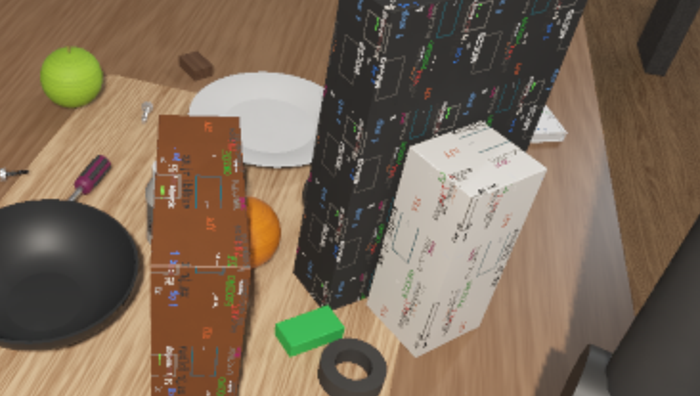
1. Could you estimate how far the box at column 197, row 282 is from the camera?
About 48 cm
2. Could you estimate how far the screwdriver at column 90, row 176 is from the camera?
About 80 cm
3. Could you estimate how far the block at column 308, row 331 is from the camera?
About 70 cm
4. Could you estimate how far point column 102, row 155 is from the camera?
About 83 cm
